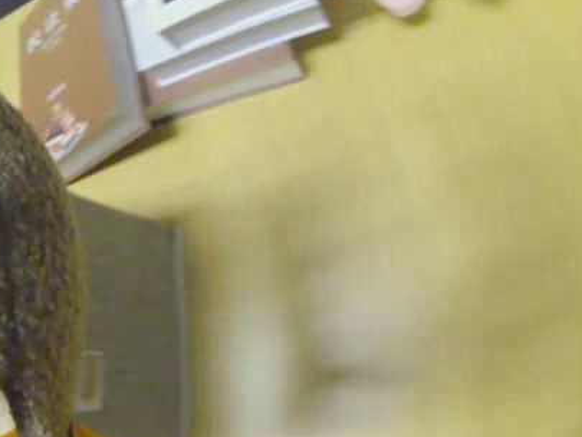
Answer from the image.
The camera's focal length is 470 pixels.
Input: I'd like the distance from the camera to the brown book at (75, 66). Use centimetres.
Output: 41.4 centimetres.
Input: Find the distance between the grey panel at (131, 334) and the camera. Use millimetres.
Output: 294 millimetres.
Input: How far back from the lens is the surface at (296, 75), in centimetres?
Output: 41.0 centimetres.
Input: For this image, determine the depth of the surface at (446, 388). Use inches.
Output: 12.6 inches.
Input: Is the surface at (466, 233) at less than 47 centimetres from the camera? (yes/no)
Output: Yes.
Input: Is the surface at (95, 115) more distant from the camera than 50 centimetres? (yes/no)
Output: No.
